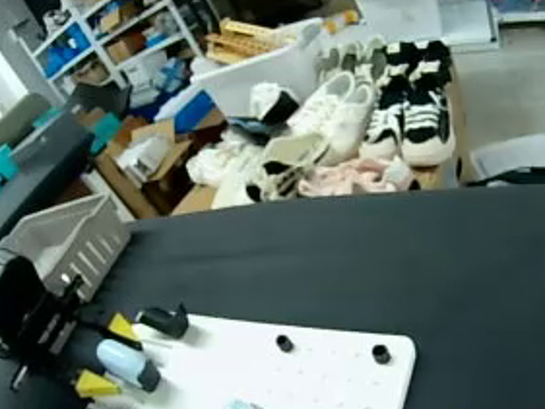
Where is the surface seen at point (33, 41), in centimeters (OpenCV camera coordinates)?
(-300.2, -219.5, 430.0)

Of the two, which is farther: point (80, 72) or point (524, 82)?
point (80, 72)

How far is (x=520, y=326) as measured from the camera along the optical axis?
0.240 metres

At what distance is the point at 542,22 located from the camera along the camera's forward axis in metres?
2.423

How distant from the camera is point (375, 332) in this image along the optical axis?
29.5 centimetres

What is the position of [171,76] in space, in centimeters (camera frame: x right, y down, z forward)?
(-90.7, -118.1, 352.2)

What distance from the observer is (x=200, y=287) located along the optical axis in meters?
0.430

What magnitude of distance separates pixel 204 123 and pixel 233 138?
1.118 m

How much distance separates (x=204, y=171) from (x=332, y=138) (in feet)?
1.266

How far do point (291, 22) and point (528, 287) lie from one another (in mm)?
4290

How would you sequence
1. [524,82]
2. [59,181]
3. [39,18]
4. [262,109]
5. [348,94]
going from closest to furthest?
[348,94] < [262,109] < [59,181] < [524,82] < [39,18]

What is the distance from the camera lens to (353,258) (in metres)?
0.365

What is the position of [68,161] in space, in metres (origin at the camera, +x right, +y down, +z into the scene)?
(-0.775, -0.187, 1.430)

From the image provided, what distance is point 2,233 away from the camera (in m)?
1.183

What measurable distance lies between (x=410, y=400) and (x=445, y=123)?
0.719 meters

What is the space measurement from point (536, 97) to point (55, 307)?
2.191 metres

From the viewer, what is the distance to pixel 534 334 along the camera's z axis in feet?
0.758

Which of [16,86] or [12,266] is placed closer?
[12,266]

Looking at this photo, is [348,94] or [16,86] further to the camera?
[16,86]

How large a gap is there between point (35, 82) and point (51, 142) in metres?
3.868

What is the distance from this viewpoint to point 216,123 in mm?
2157

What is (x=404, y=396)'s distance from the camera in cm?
23.8

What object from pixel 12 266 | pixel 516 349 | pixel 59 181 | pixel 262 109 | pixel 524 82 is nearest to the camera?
pixel 516 349
